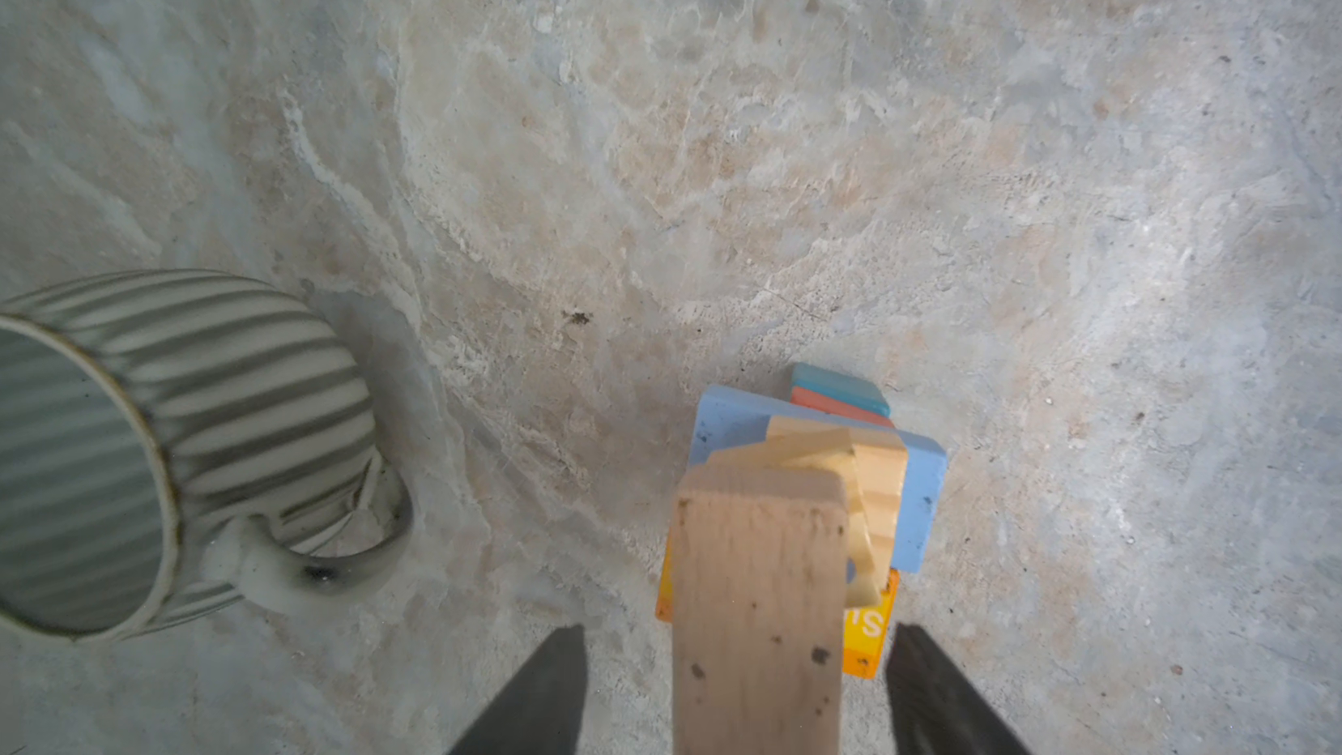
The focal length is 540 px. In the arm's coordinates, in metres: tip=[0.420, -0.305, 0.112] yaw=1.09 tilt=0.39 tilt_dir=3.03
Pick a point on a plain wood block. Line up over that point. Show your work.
Plain wood block: at (757, 633)
Spot straight below the gripper: (733, 660)
Offset right in the picture ≈ 0.004 m
Offset up in the picture ≈ 0.007 m
Picture right, in the arm's axes = (cos(yaw), sin(yaw)) = (cos(1.09), sin(1.09)) = (0.462, 0.887)
Picture up, in the arm's axes = (-sin(yaw), cos(yaw)) = (-0.887, 0.462)
Move = offset right · picture right + offset up · picture up = 0.004 · (0.462, 0.887) + 0.007 · (-0.887, 0.462) = (-0.004, 0.007) m
Goal = tip + move = (0.420, -0.305) + (-0.004, 0.007) = (0.416, -0.298) m
Distance to move = √((-0.004)² + 0.007²) = 0.008 m
Lined up before the move (within 0.02 m)? 0.008 < 0.02, so yes
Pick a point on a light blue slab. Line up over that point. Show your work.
Light blue slab: at (923, 498)
Spot straight below the gripper: (733, 660)
Offset right in the picture ≈ 0.039 m
Offset up in the picture ≈ 0.014 m
Picture right, in the arm's axes = (cos(yaw), sin(yaw)) = (cos(1.09), sin(1.09)) = (0.462, 0.887)
Picture up, in the arm's axes = (-sin(yaw), cos(yaw)) = (-0.887, 0.462)
Move = offset right · picture right + offset up · picture up = 0.039 · (0.462, 0.887) + 0.014 · (-0.887, 0.462) = (0.006, 0.041) m
Goal = tip + move = (0.420, -0.305) + (0.006, 0.041) = (0.426, -0.264) m
Distance to move = √(0.006² + 0.041²) = 0.041 m
Lined up before the move (within 0.02 m)? 0.041 ≥ 0.02, so no
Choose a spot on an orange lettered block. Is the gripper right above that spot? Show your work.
Orange lettered block: at (866, 636)
Spot straight below the gripper: (733, 660)
Offset right in the picture ≈ 0.027 m
Offset up in the picture ≈ -0.020 m, after correcting for the viewing angle (in raw pixels, the point is above the landing spot)
Picture right, in the arm's axes = (cos(yaw), sin(yaw)) = (cos(1.09), sin(1.09)) = (0.462, 0.887)
Picture up, in the arm's axes = (-sin(yaw), cos(yaw)) = (-0.887, 0.462)
Move = offset right · picture right + offset up · picture up = 0.027 · (0.462, 0.887) + (-0.020) · (-0.887, 0.462) = (0.030, 0.015) m
Goal = tip + move = (0.420, -0.305) + (0.030, 0.015) = (0.450, -0.290) m
Distance to move = √(0.030² + 0.015²) = 0.034 m
Lined up (within 0.02 m)? 0.034 ≥ 0.02, so no
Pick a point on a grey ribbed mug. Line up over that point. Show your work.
Grey ribbed mug: at (155, 415)
Spot straight below the gripper: (733, 660)
Offset right in the picture ≈ -0.149 m
Offset up in the picture ≈ 0.032 m
Picture right, in the arm's axes = (cos(yaw), sin(yaw)) = (cos(1.09), sin(1.09)) = (0.462, 0.887)
Picture up, in the arm's axes = (-sin(yaw), cos(yaw)) = (-0.887, 0.462)
Move = offset right · picture right + offset up · picture up = -0.149 · (0.462, 0.887) + 0.032 · (-0.887, 0.462) = (-0.097, -0.117) m
Goal = tip + move = (0.420, -0.305) + (-0.097, -0.117) = (0.323, -0.422) m
Distance to move = √((-0.097)² + (-0.117)²) = 0.152 m
Lined up before the move (within 0.02 m)? 0.152 ≥ 0.02, so no
